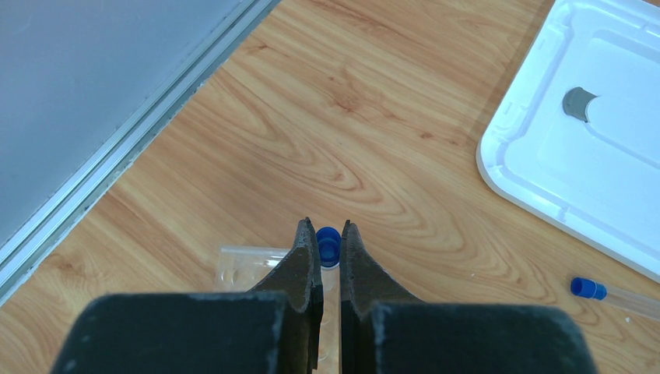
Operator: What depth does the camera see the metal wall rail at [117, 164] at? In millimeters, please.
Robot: Looks like 278 millimeters.
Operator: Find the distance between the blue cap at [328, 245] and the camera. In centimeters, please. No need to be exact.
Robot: 12 centimeters from the camera.
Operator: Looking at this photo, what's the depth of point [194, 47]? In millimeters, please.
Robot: 343 millimeters or so.
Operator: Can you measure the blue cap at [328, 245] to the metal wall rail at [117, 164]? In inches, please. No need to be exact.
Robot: Estimated: 10 inches.
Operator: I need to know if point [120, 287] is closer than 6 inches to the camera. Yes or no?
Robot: no
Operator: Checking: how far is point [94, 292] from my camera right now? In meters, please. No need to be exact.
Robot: It's about 0.23 meters away.
